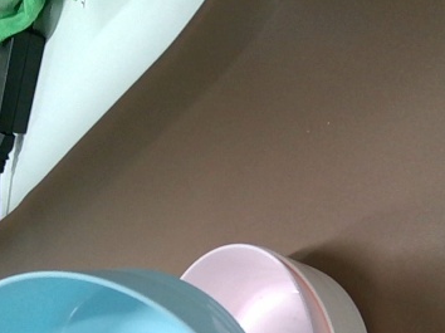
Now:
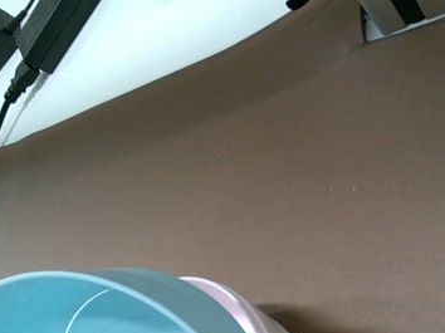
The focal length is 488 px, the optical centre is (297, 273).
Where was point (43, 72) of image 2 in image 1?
[17, 134]
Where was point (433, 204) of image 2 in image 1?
[403, 106]
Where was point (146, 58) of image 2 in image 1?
[103, 82]
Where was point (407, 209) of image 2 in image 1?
[382, 120]
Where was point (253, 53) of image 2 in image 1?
[196, 37]
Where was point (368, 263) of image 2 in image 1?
[364, 183]
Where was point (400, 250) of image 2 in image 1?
[388, 160]
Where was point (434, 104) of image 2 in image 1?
[374, 16]
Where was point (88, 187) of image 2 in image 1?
[95, 219]
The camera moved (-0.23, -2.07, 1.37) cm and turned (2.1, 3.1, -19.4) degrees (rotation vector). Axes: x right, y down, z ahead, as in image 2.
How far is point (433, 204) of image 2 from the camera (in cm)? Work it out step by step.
Same point in image 1: (403, 106)
Lens distortion: small
Corrected for the turn = (403, 106) rotated by (-2.1, -3.1, 19.4) degrees = (420, 166)
Parallax in y = 166 - 204 = -38 px
Pixels from centre = 166 - 273 = -107 px
Depth = (focal length × move down - pixels from centre × move ahead) / parallax = (488 × (-2.07) - (-107) × 1.37) / (-38) = (-1010.16 - (-146.59)) / (-38) = -863.57 / (-38) = 22.7 cm
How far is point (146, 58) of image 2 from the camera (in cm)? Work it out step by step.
Same point in image 1: (103, 82)
Lens distortion: small
Corrected for the turn = (103, 82) rotated by (-2.1, -3.1, 19.4) degrees = (148, 41)
Parallax in y = 41 - 58 = -17 px
Pixels from centre = 41 - 273 = -232 px
Depth = (focal length × move down - pixels from centre × move ahead) / parallax = (488 × (-2.07) - (-232) × 1.37) / (-17) = (-1010.16 - (-317.84)) / (-17) = -692.32 / (-17) = 40.7 cm
